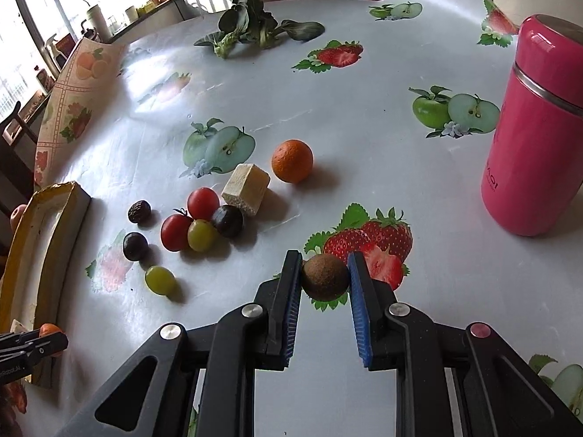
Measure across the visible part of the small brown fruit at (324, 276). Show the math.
Physical span ≈ 2.0 cm
Edges: (324, 253), (326, 302)
Apparent span = sqrt((326 - 324)^2 + (302 - 253)^2) = 49 px
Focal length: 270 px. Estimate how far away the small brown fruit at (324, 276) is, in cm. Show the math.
Depth = focal length * physical span / apparent span = 270 * 2.0 / 49 = 11.0 cm
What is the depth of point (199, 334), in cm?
6.7
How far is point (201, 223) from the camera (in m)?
0.20
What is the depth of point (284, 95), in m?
0.30
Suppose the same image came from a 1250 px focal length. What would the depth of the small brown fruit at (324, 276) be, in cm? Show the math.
Depth = focal length * physical span / apparent span = 1250 * 2.0 / 49 = 51.0 cm
